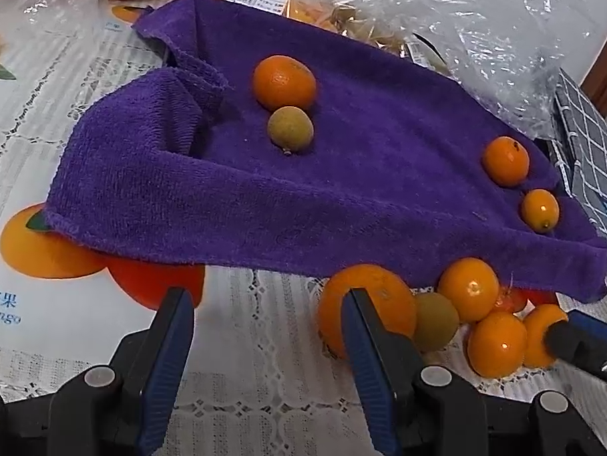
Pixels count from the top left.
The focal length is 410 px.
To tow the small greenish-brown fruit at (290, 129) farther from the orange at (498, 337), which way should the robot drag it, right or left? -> left
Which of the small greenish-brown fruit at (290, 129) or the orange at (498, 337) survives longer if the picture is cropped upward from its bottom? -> the small greenish-brown fruit
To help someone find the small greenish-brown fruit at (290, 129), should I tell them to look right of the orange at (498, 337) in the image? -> no
